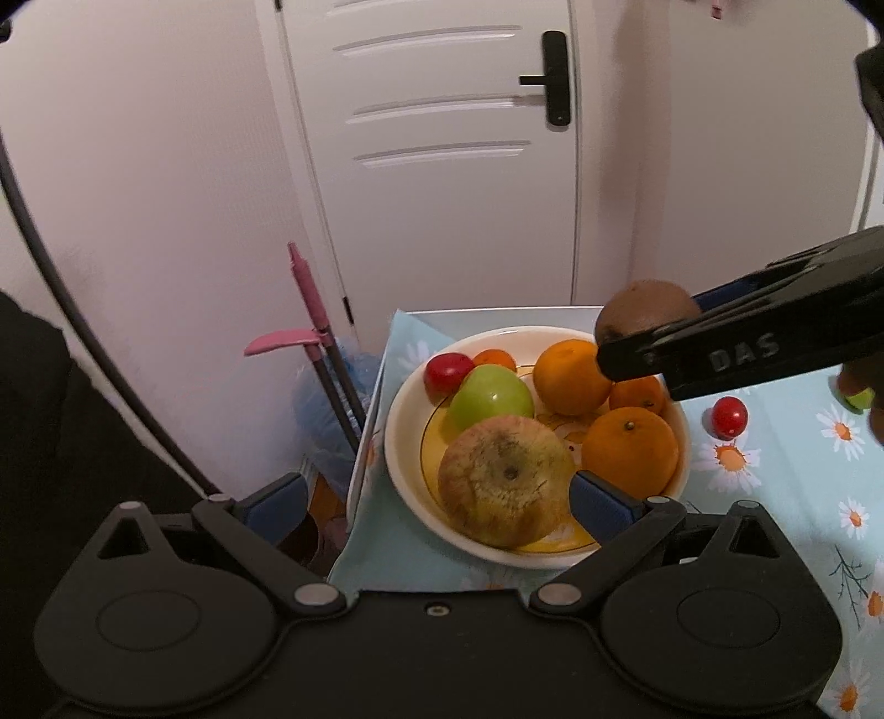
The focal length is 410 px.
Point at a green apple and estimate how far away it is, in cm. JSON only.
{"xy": [492, 396], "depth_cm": 25.6}
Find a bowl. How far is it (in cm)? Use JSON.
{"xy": [400, 442], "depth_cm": 26.8}
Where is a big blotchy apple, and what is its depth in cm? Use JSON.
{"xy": [505, 486], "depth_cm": 19.6}
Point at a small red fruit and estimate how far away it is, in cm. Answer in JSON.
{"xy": [729, 418], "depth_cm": 25.5}
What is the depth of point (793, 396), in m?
0.28
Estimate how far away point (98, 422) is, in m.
0.34
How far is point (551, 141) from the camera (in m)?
0.97
